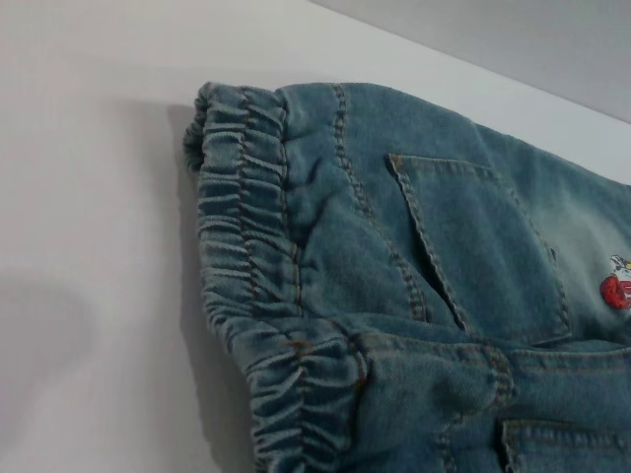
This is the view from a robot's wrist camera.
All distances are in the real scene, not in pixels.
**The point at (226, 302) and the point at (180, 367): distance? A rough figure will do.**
3 cm

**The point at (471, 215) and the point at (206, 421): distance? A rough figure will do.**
21 cm

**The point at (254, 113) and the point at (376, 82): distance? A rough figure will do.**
15 cm

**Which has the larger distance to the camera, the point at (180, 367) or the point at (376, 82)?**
The point at (376, 82)

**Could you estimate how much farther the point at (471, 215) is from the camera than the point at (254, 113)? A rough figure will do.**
8 cm

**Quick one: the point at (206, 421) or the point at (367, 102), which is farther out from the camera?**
The point at (367, 102)

